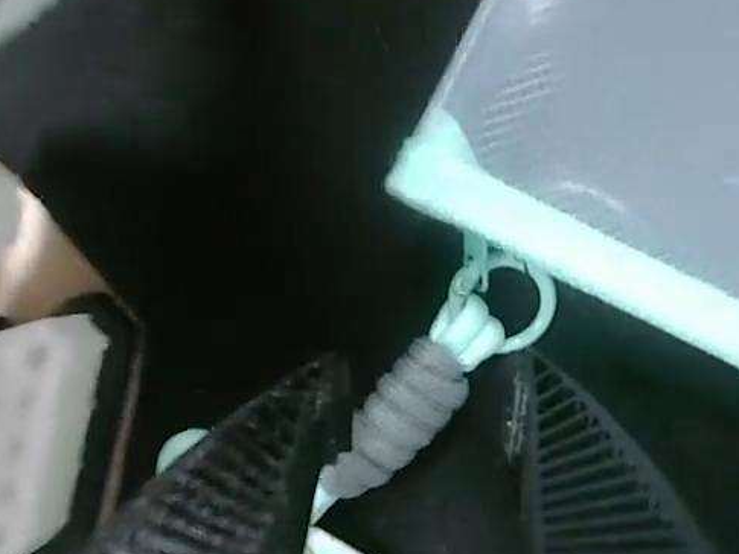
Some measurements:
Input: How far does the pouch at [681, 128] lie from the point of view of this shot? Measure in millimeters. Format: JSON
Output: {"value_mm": 138}
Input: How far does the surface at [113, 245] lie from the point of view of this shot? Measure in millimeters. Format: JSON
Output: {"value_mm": 167}
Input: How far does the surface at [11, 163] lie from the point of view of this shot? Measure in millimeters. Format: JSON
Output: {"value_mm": 172}
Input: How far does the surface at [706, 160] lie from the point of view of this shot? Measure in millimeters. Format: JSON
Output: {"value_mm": 137}
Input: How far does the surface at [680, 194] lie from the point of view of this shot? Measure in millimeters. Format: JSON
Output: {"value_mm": 138}
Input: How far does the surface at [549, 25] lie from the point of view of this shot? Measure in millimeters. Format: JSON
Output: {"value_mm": 143}
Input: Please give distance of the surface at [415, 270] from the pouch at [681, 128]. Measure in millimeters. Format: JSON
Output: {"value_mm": 61}
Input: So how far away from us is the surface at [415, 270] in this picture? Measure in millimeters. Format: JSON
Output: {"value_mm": 151}
